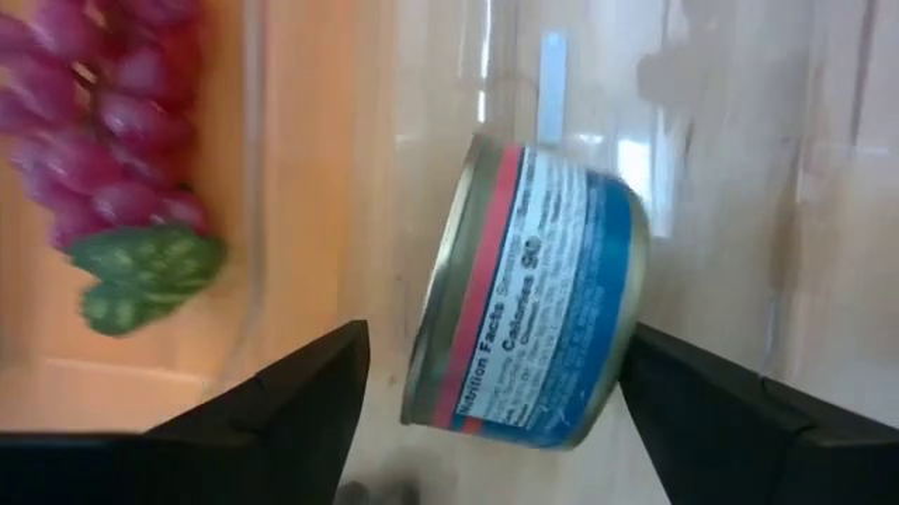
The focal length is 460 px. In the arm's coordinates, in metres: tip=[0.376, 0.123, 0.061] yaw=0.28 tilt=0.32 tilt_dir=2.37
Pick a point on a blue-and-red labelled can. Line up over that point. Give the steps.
Blue-and-red labelled can: pixel (527, 293)
Where the gripper would land: (495, 335)
Offset right in the image ≈ 0.008 m
Offset up in the image ≈ 0.013 m
Image right, in the arm's axes = (cos(yaw), sin(yaw)) = (cos(0.28), sin(0.28)) = (0.961, 0.276)
Image up, in the arm's axes = (-sin(yaw), cos(yaw)) = (-0.276, 0.961)
Move = offset right × image right + offset up × image up = 0.008 × (0.961, 0.276) + 0.013 × (-0.276, 0.961) = (0.004, 0.015) m
Target = tip + move = (0.376, 0.123) + (0.004, 0.015) = (0.380, 0.138) m
Distance to move = √(0.004² + 0.015²) = 0.016 m
Lined up to begin with (within 0.02 m)? 0.016 < 0.02, so yes
